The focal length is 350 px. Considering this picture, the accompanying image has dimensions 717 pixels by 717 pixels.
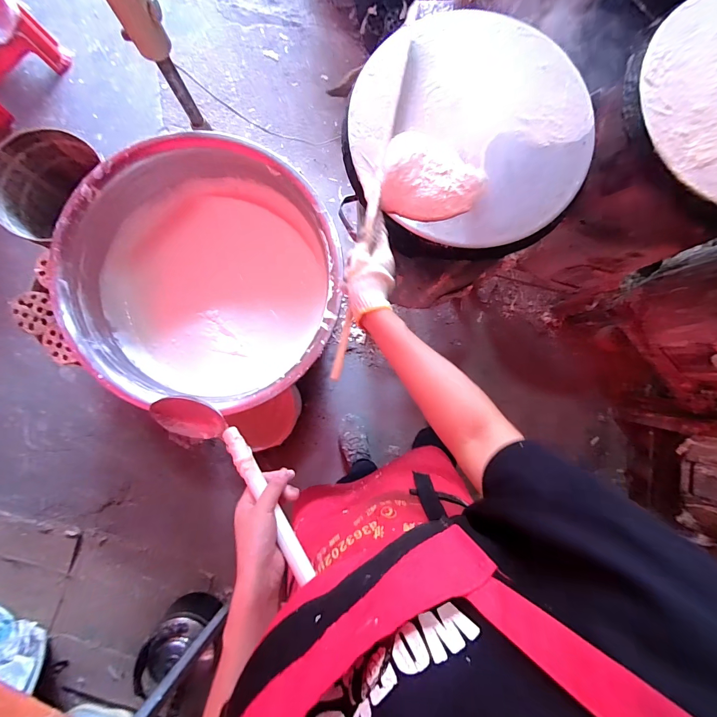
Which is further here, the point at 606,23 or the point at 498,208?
the point at 606,23

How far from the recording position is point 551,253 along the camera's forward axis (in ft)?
3.113

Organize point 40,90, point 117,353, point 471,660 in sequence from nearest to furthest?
point 471,660, point 117,353, point 40,90

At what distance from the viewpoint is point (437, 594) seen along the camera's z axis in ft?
0.811

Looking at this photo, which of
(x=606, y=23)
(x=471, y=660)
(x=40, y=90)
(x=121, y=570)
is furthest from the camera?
(x=40, y=90)

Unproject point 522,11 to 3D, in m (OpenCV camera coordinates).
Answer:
(0.346, -0.732, 0.736)

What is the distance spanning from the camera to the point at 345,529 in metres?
0.485

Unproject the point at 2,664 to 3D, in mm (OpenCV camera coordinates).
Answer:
(-1151, 990, 1129)

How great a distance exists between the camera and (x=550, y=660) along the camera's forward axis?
187 mm

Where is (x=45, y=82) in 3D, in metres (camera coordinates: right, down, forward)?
(-1.379, -1.216, 1.536)

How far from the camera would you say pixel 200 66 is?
1.492 meters

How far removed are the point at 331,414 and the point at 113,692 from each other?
1.295 meters

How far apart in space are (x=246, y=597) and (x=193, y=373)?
513 millimetres

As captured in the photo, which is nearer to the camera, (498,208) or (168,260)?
(498,208)

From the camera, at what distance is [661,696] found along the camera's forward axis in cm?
14.9

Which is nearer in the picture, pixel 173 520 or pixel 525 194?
pixel 525 194

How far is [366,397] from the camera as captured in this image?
1.359 metres

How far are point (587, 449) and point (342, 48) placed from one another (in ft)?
6.382

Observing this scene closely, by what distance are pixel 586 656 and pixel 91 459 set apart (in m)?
1.716

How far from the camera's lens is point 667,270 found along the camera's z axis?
3.434ft

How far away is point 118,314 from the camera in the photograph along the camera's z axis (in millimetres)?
750

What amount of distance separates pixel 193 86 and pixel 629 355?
2082mm

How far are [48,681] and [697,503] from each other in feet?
7.254
